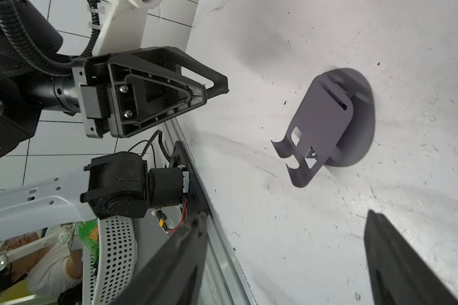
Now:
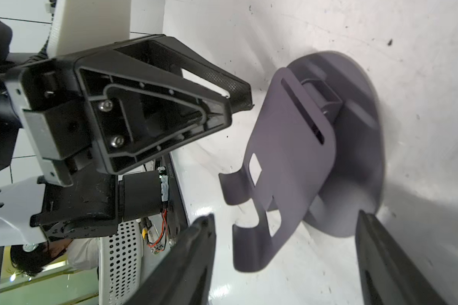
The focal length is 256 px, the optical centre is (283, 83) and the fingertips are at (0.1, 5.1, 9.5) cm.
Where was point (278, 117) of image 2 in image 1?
[316, 101]
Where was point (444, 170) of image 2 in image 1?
[401, 117]
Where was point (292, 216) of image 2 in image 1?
[323, 154]
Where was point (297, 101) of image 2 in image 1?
[329, 91]
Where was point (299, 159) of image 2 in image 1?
[329, 122]
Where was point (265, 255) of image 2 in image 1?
[306, 179]
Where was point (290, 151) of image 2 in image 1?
[323, 118]
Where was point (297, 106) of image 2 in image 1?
[329, 93]
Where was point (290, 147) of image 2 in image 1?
[324, 116]
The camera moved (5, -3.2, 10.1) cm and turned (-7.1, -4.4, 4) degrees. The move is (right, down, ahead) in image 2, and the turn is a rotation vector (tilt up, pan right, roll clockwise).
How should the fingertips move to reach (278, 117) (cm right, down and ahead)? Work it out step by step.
In image 1: (316, 101)
Lens distortion: small
Corrected for the turn = (316, 101) rotated by (7.1, 4.4, -4) degrees = (336, 66)
Disparity in x = 336 - 278 = 58 px
Pixels from centre = 336 - 283 = 53 px
Depth = (focal length * move right - pixels from centre * move ahead) / disparity = (256 * 5 - 53 * 10.1) / 58 = (1280 - 535.3) / 58 = 744.7 / 58 = 12.8 cm
Right of the camera = (x - centre x) * depth / focal length = (278 - 283) * 12.8 / 256 = -0.2 cm
Down from the camera = (y - centre y) * depth / focal length = (117 - 83) * 12.8 / 256 = 1.7 cm
From the fingertips = (right, down, depth) - fingertips = (-0.2, 1.7, 12.8) - (0.1, 5.1, 9.5) = (-0.3, -3.4, 3.3) cm
Would closing now pinch that exact spot? no
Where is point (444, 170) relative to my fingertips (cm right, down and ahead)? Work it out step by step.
In image 1: (401, 117)
Lens distortion: small
Corrected for the turn = (401, 117) rotated by (7.1, 4.4, -4) degrees = (426, 77)
Disparity in y = 77 - 170 = -93 px
Pixels from centre = 77 - 83 = -6 px
Depth = (focal length * move down - pixels from centre * move ahead) / disparity = (256 * (-3.2) - (-6) * 10.1) / (-93) = (-819.2 - (-60.6)) / (-93) = -758.6 / (-93) = 8.2 cm
Right of the camera ≈ 5.1 cm
Down from the camera ≈ 2.6 cm
From the fingertips = (right, down, depth) - fingertips = (5.1, 2.6, 8.2) - (0.1, 5.1, 9.5) = (5.0, -2.5, -1.3) cm
Would closing now pinch that exact spot? no
